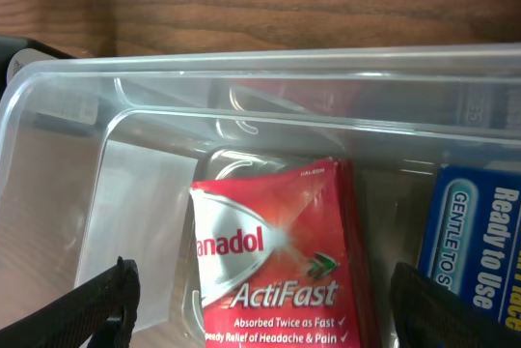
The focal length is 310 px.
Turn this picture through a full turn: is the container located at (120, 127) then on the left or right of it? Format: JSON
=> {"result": "left"}
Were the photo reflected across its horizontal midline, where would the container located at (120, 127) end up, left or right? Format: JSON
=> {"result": "left"}
